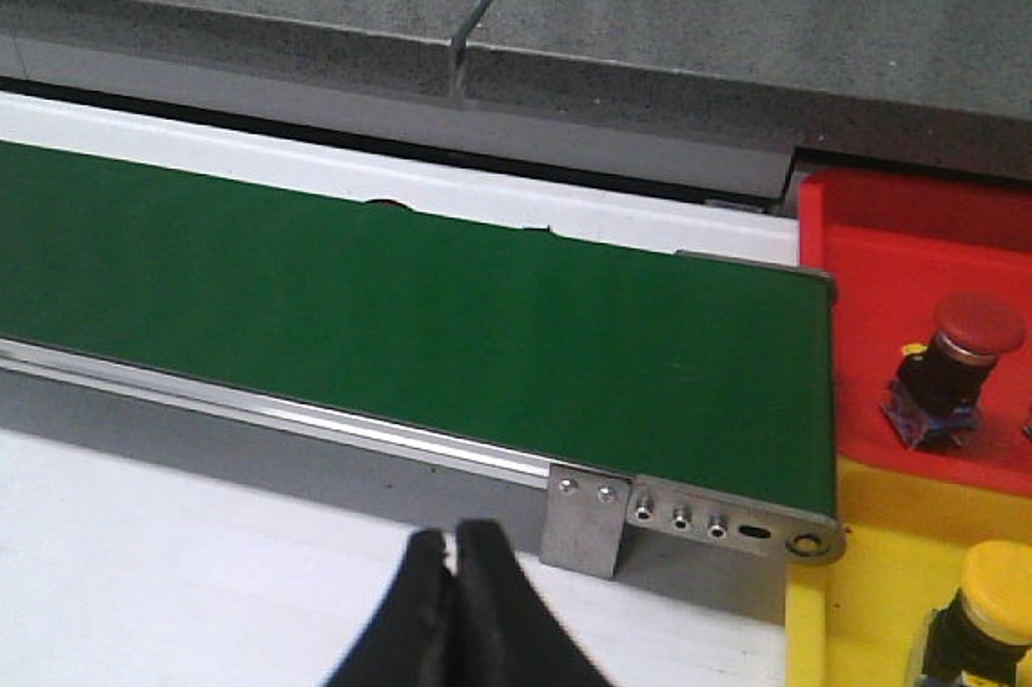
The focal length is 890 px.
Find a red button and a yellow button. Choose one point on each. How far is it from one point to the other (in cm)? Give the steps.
Red button: at (978, 319), depth ≈ 40.4 cm
Yellow button: at (998, 568), depth ≈ 31.2 cm
Offset across the image ≈ 10.1 cm
Depth offset = 40.4 - 31.2 = 9.2 cm
Distance = √(offset across the image² + depth offset²) = √(10.1² + 9.2²) = 13.7 cm
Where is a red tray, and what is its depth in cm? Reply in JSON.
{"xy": [905, 241], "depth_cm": 57.2}
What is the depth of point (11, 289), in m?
0.44
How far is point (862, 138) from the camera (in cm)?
53.9
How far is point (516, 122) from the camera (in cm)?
61.8
